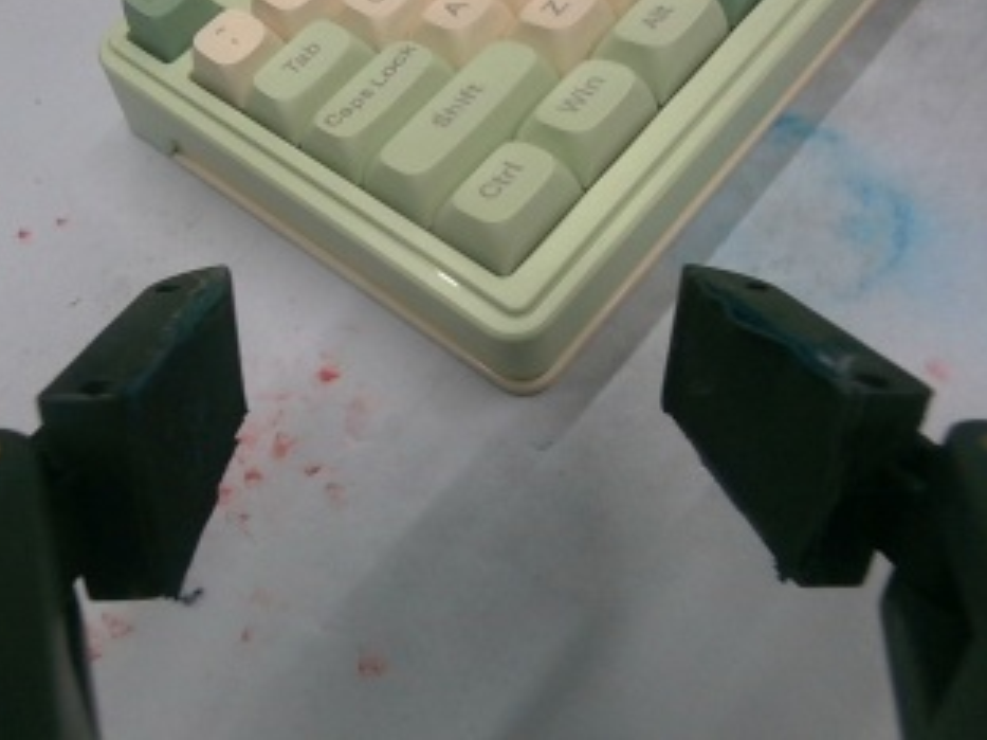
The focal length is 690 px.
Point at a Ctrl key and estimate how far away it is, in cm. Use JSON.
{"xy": [518, 192], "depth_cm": 11.9}
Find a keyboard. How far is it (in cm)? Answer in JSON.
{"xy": [480, 131], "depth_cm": 12.8}
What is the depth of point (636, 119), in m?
0.127
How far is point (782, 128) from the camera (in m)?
0.146
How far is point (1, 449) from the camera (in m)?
0.073
